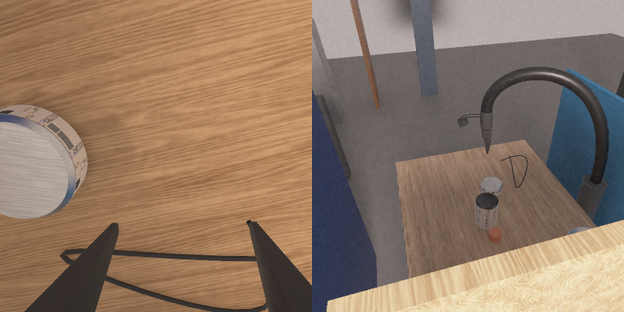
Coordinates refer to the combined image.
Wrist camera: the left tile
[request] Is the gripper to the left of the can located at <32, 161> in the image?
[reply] No.
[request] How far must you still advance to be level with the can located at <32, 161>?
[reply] About 0.074 m.
